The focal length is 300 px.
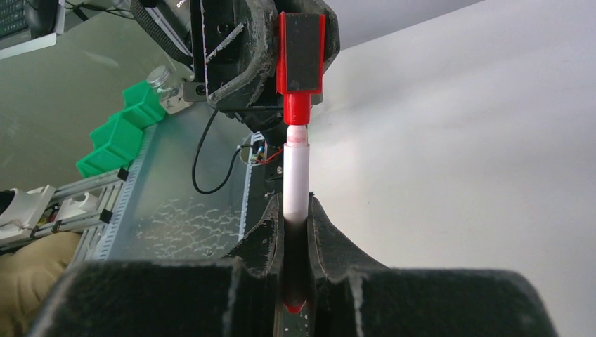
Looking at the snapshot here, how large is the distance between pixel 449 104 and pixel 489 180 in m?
0.162

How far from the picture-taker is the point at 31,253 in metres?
0.728

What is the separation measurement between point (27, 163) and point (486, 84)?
9.092ft

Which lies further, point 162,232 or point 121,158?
point 121,158

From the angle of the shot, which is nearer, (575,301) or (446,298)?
(446,298)

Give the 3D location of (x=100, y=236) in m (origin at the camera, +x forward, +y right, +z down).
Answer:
(0.698, -0.464, 0.157)

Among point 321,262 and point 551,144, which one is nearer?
point 321,262

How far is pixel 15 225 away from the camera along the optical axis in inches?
30.82

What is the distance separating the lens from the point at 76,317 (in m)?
0.031

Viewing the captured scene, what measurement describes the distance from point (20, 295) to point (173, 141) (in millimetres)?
498

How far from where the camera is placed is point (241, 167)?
63.8cm

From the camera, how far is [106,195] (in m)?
0.777

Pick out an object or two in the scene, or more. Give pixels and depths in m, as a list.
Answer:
- cap (299,53): 0.093 m
- white pen (295,182): 0.110 m

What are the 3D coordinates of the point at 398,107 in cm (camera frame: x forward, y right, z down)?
(56.7, 18.3, -11.6)

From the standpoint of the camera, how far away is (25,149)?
6.730ft

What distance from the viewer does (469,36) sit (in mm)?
595

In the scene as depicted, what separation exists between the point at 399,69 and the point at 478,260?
0.400 metres

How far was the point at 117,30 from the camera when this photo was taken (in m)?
1.664
